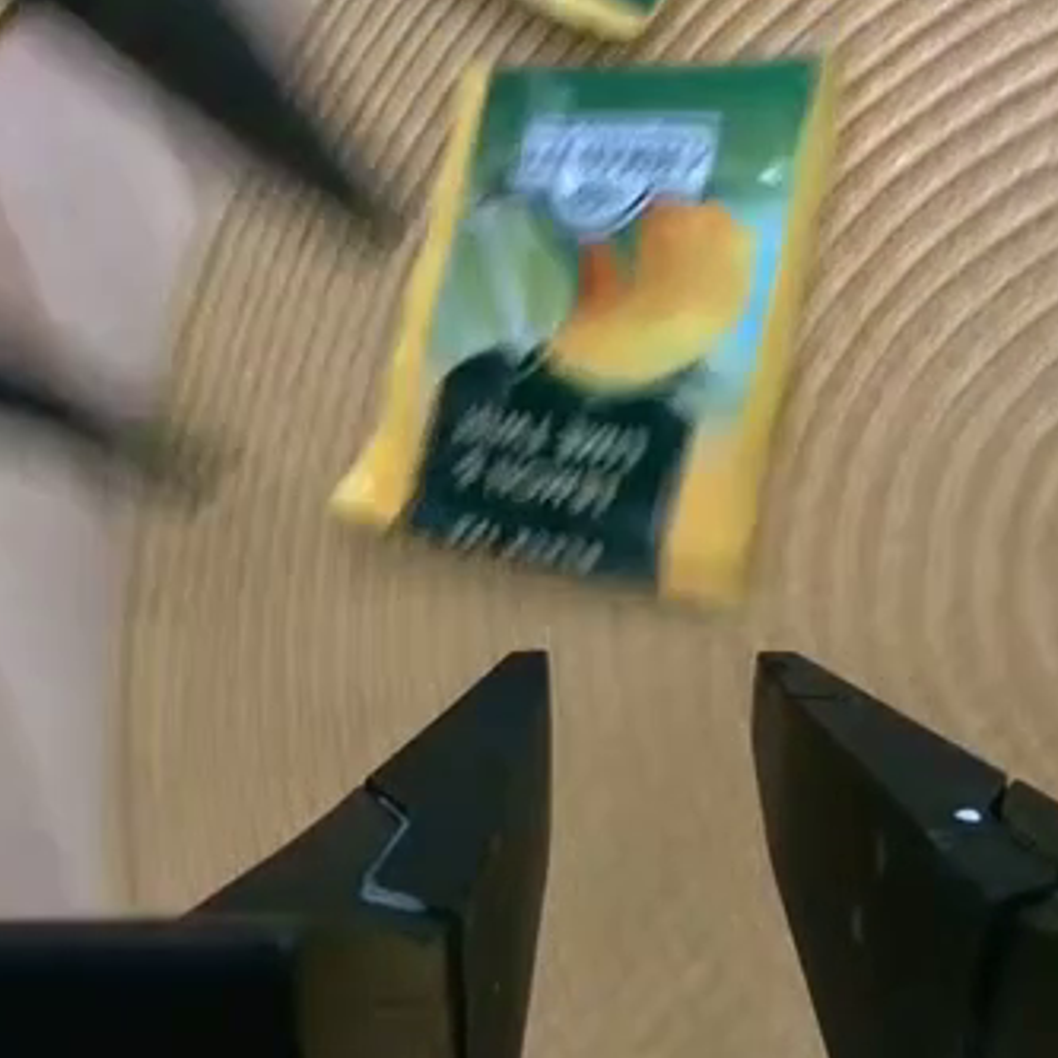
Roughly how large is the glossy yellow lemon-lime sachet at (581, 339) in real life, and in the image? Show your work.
Real size: about 7.3 cm
Edges: (534, 563), (638, 72)
Apparent size = sqrt((638 - 534)^2 + (563 - 72)^2) = 502 px
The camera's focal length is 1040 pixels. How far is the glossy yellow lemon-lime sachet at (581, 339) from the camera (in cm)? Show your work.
Depth = focal length * real size / apparent size = 1040 * 7.3 / 502 = 15.1 cm
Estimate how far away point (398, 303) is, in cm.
17.1
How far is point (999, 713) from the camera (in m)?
0.120
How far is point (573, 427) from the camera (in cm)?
14.8
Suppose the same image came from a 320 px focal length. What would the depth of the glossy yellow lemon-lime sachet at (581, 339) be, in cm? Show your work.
Depth = focal length * real size / apparent size = 320 * 7.3 / 502 = 4.7 cm
